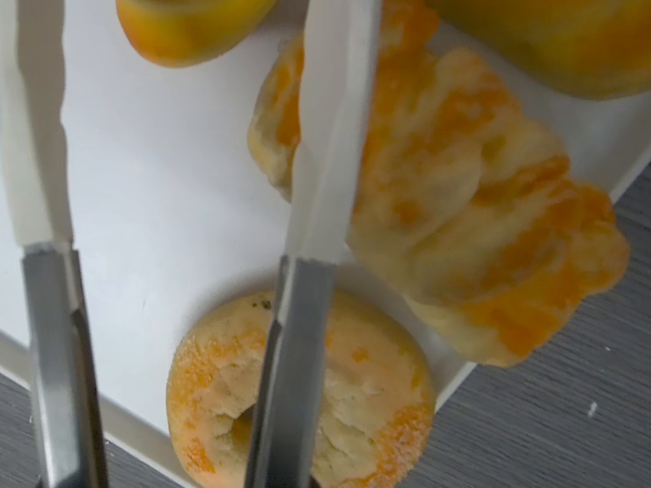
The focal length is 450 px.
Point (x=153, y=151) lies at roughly six inches from the camera.
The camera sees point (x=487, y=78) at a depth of five inches.
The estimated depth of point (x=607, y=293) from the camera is eight inches.
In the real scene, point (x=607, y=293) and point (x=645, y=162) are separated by two inches, point to point.
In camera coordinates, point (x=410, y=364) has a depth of seven inches.
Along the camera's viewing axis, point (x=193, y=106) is six inches out.
